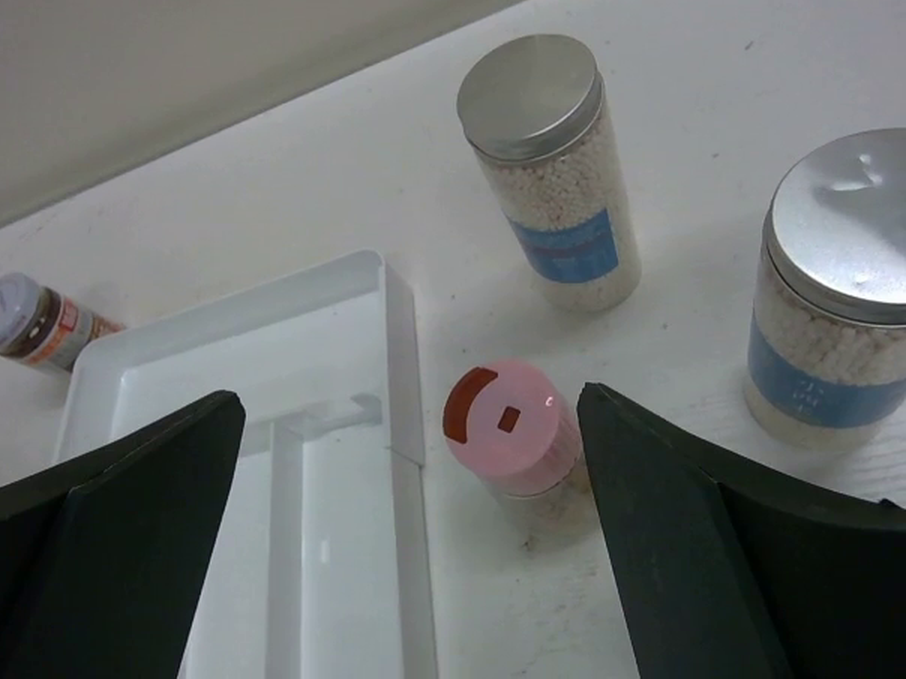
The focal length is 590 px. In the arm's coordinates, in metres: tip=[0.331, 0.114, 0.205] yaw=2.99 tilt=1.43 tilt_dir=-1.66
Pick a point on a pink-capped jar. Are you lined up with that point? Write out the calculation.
Pink-capped jar: pixel (510, 430)
Going straight down, the gripper lands at: (521, 492)
Error right in the image ≈ 0.002 m
Error up in the image ≈ 0.019 m
Image right, in the arm's axes = (cos(yaw), sin(yaw)) = (cos(2.99), sin(2.99)) = (-0.989, 0.151)
Image up, in the arm's axes = (-sin(yaw), cos(yaw)) = (-0.151, -0.989)
Move = error right × image right + error up × image up = 0.002 × (-0.989, 0.151) + 0.019 × (-0.151, -0.989) = (-0.005, -0.018) m
Target = tip + move = (0.331, 0.114) + (-0.005, -0.018) = (0.326, 0.096) m
Distance to move = √((-0.005)² + (-0.018)²) = 0.019 m
Lined up (within 0.02 m)? 0.019 < 0.02, so yes
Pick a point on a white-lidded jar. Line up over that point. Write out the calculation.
White-lidded jar: pixel (21, 320)
Going straight down, the gripper lands at: (521, 492)
Error right in the image ≈ -0.357 m
Error up in the image ≈ 0.167 m
Image right, in the arm's axes = (cos(yaw), sin(yaw)) = (cos(2.99), sin(2.99)) = (-0.989, 0.151)
Image up, in the arm's axes = (-sin(yaw), cos(yaw)) = (-0.151, -0.989)
Move = error right × image right + error up × image up = -0.357 × (-0.989, 0.151) + 0.167 × (-0.151, -0.989) = (0.328, -0.219) m
Target = tip + move = (0.331, 0.114) + (0.328, -0.219) = (0.659, -0.105) m
Distance to move = √(0.328² + (-0.219)²) = 0.394 m
Lined up already (within 0.02 m)? 0.394 ≥ 0.02, so no
